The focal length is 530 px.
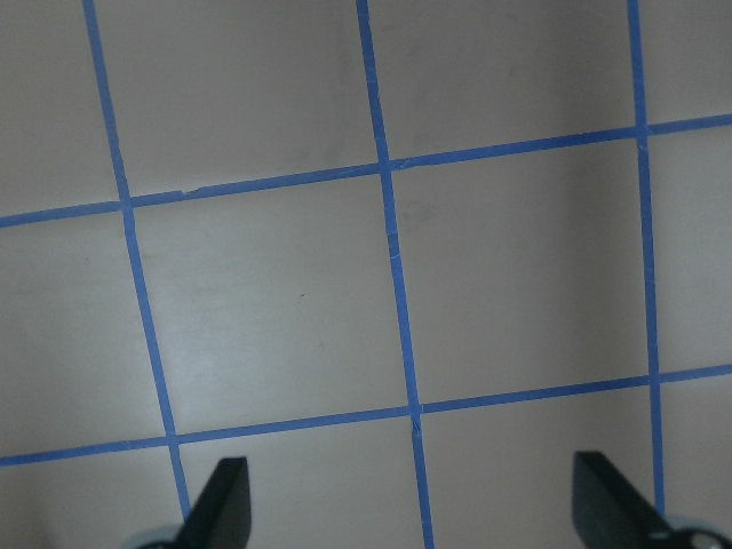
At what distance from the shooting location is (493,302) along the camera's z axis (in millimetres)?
513

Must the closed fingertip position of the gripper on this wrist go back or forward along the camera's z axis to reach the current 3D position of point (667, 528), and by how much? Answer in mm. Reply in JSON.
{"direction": "back", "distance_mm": 49}

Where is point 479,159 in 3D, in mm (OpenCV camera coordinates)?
(103, -106, 492)

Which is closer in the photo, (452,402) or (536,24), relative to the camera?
(536,24)

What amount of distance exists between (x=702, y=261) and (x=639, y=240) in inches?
2.54

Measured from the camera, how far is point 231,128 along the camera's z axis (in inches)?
19.28

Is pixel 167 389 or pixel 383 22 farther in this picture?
pixel 167 389

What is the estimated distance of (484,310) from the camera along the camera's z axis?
51.4cm

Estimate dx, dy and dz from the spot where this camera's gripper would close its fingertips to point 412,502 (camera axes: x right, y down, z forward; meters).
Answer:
(0.033, 0.177, 0.386)

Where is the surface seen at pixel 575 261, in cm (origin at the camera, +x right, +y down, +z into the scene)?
(19.7, -1.3, 50.6)

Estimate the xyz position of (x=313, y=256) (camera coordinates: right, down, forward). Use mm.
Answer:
(-52, -17, 508)

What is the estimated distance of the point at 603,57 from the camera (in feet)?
1.565

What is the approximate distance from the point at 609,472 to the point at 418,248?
0.383 m

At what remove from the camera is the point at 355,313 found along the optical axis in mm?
516

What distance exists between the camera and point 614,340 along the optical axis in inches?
20.37

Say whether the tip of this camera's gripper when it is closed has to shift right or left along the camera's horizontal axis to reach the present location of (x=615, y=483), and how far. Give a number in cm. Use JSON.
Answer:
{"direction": "right", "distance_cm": 4.6}

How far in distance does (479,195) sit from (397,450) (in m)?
0.265

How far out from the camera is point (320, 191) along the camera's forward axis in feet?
1.634

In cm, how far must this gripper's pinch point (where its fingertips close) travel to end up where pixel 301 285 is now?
36.3

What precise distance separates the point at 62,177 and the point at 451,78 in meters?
0.372

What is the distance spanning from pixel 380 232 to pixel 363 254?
2.6 cm

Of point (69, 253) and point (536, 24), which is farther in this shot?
point (69, 253)

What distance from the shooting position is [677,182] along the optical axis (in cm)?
49.3

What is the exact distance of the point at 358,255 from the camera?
507mm

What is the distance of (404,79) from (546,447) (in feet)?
1.260
